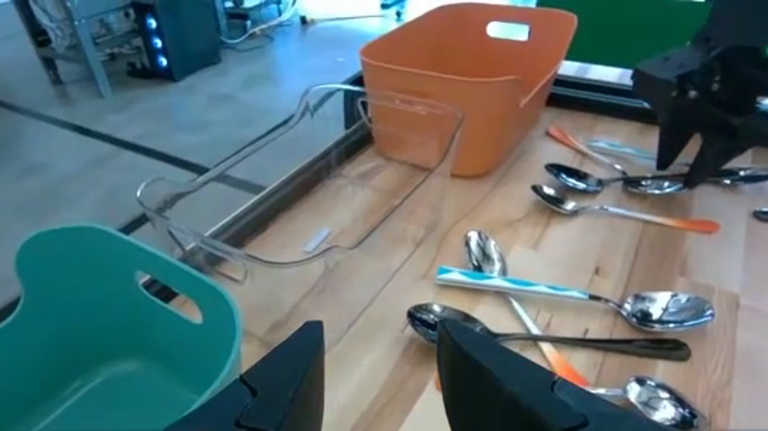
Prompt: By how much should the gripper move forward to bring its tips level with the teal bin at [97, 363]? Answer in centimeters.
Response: Approx. 19.9 centimeters.

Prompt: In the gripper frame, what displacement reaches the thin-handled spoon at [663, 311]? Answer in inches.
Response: The gripper should go 9.2 inches to the right, 3.8 inches down and 8.5 inches forward.

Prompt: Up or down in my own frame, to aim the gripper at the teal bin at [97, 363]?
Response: In the gripper's own frame, the vertical direction toward the teal bin at [97, 363] is down.

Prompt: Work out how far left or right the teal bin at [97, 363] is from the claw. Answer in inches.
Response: 7.5 inches to the left.

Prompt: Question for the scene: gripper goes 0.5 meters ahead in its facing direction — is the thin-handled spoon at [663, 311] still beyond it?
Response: nope

